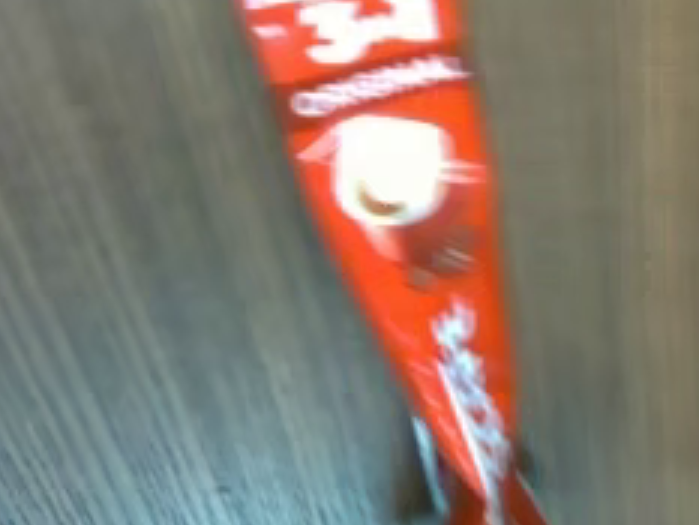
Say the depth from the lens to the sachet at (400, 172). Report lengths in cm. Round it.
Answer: 16
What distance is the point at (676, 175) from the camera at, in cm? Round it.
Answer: 18
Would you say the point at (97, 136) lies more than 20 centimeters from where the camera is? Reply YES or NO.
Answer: NO.
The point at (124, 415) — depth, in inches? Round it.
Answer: 7
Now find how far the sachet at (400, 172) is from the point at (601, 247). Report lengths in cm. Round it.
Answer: 5
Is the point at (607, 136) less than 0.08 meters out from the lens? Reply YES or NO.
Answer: NO.
